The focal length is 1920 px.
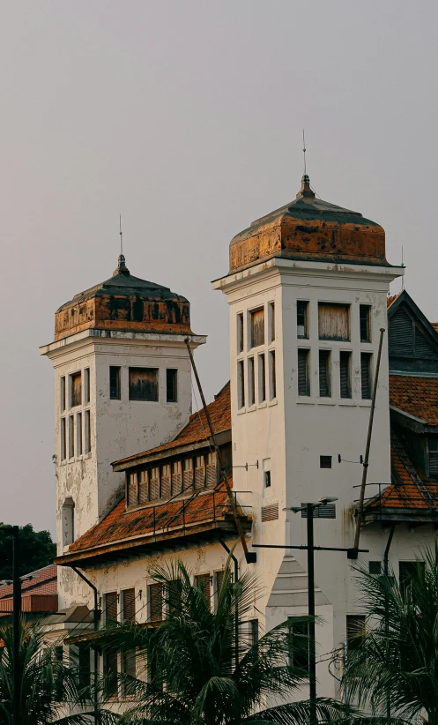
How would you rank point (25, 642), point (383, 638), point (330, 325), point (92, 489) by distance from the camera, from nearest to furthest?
point (383, 638) < point (25, 642) < point (330, 325) < point (92, 489)

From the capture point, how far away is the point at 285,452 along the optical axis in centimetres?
5631

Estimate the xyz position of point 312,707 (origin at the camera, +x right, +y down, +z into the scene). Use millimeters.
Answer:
(2033, 7508, 41875)

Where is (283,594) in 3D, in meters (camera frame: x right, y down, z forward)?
(1.88, 6.74, 56.09)

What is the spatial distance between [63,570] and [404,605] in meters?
33.5

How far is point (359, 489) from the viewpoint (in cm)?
5700

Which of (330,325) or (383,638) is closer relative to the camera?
(383,638)

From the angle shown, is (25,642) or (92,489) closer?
(25,642)

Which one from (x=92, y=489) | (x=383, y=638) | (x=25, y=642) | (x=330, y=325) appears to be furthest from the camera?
(x=92, y=489)

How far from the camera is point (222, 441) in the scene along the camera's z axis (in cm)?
6144

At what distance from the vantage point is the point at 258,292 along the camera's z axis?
58.4 meters

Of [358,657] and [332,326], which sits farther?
[332,326]

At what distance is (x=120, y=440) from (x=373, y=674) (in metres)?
32.5

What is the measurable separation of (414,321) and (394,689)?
81.2ft

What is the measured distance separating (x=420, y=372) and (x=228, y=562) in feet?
69.8

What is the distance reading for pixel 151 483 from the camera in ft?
219

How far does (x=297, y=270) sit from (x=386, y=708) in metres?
19.4

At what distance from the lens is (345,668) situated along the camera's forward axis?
4128 centimetres

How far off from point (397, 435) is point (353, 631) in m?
6.89

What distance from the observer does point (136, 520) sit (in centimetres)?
6625

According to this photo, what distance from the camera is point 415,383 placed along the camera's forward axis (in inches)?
2461

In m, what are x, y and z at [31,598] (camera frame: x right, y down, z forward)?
(-7.14, 8.97, 73.19)

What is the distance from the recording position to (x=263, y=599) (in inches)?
2217
